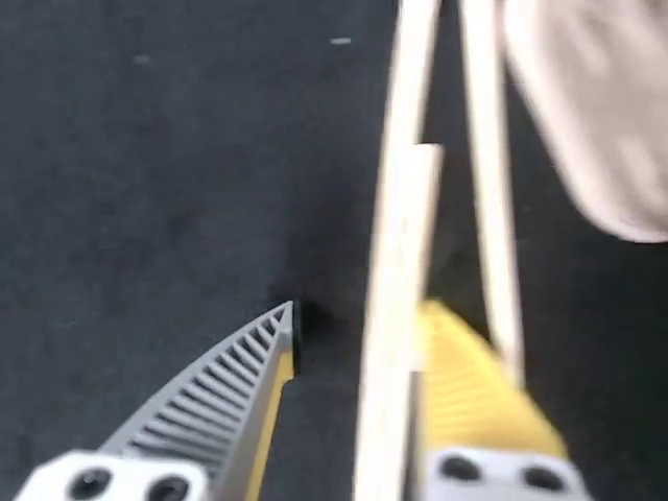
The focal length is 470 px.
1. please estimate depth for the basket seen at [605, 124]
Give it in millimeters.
Close to 101 millimeters.
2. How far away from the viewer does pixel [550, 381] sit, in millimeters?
Around 115 millimeters.
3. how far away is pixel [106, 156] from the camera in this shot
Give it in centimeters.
The depth is 12.1 centimeters.
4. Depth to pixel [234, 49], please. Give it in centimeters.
Roughly 11.1 centimeters.
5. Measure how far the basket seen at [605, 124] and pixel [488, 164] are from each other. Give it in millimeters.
About 25 millimeters apart.
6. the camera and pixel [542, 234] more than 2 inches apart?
yes
